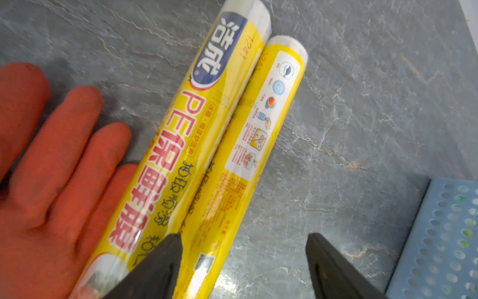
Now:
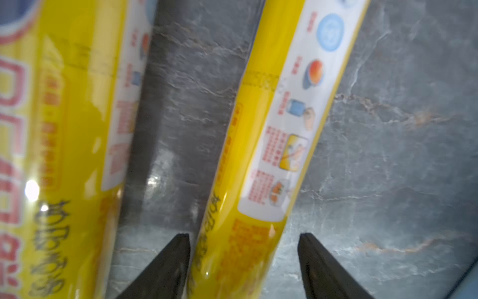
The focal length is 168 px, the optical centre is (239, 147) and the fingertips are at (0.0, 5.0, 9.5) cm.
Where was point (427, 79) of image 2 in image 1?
[356, 145]
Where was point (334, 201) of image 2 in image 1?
[312, 211]
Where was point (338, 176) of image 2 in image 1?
[314, 193]
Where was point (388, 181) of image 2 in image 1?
[340, 201]
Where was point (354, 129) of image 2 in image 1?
[323, 165]
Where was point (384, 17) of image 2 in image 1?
[335, 111]
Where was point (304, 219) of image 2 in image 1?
[295, 222]
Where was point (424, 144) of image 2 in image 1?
[357, 180]
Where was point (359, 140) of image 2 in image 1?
[325, 172]
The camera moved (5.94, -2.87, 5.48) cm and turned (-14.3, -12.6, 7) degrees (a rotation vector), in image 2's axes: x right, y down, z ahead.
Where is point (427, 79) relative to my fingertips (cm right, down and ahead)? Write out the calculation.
Match in image 1: (356, 145)
Lens distortion: small
Corrected for the turn = (356, 145) rotated by (14.3, 12.6, -7) degrees = (427, 75)
Parallax in y = 75 - 79 = -4 px, too small to triangulate
Depth ≈ 11.1 cm
Right of the camera ≈ 12.5 cm
Down from the camera ≈ -4.2 cm
From the fingertips = (right, down, depth) - fingertips = (12.5, -4.2, 11.1) - (0.0, 5.0, 9.5) = (12.5, -9.2, 1.6) cm
Between the fingers? no
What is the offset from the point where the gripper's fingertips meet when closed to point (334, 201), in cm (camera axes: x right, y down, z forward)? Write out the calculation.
Match in image 1: (312, 211)
Lens distortion: small
Corrected for the turn = (312, 211) rotated by (14.3, 12.6, -7) degrees = (361, 159)
Parallax in y = 159 - 201 = -42 px
Pixels from centre = 159 - 147 = 12 px
Depth = (focal length * move down - pixels from centre * move ahead) / parallax = (168 * (-2.87) - 12 * 5.48) / (-42) = (-482.16 - 65.76) / (-42) = -547.92 / (-42) = 13.0 cm
Right of the camera ≈ 7.4 cm
Down from the camera ≈ 4.0 cm
From the fingertips = (right, down, depth) - fingertips = (7.4, 4.0, 13.0) - (0.0, 5.0, 9.5) = (7.4, -1.0, 3.5) cm
Between the fingers? no
